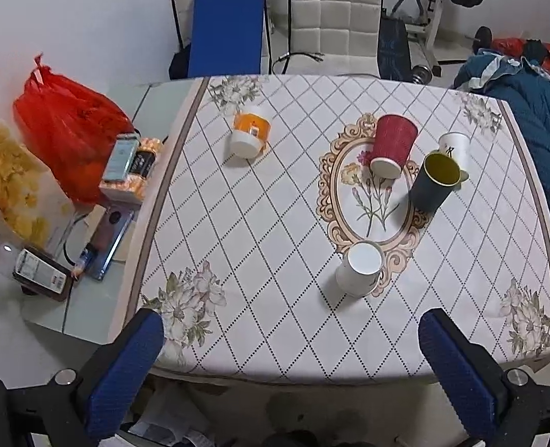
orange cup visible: Yep
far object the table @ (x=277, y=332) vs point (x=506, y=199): point (x=506, y=199)
